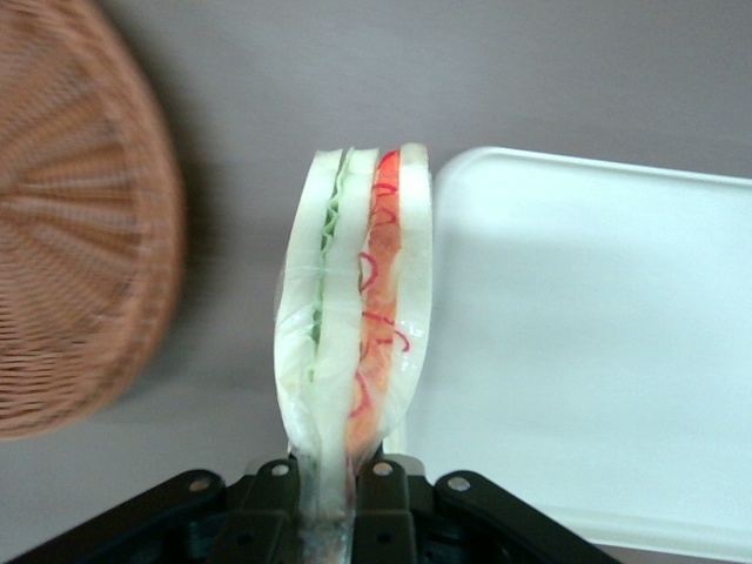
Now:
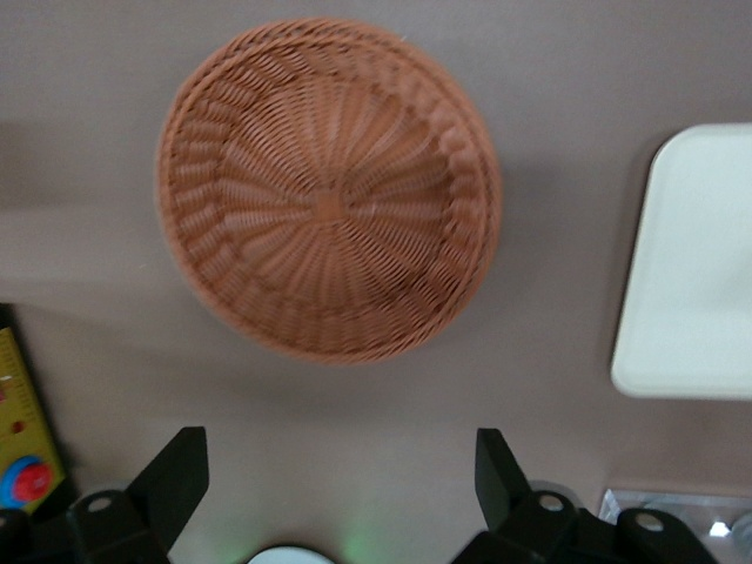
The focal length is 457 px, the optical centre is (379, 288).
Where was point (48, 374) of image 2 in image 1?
out of view
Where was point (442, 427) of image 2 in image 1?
hidden
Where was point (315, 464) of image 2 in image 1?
out of view
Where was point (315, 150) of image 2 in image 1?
out of view
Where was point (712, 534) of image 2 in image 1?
out of view
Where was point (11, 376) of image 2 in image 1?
out of view
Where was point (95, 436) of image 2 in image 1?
out of view
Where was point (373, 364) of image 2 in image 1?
[64, 437]
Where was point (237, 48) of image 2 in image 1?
out of view
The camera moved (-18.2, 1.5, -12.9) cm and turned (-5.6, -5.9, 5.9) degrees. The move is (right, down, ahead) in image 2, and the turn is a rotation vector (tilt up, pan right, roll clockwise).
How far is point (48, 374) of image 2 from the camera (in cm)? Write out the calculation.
Match in image 1: out of view, so can't triangulate
Depth ~ 55.4 cm
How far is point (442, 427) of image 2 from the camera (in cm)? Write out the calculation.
Match in image 1: hidden, so can't triangulate
Depth ~ 52.7 cm
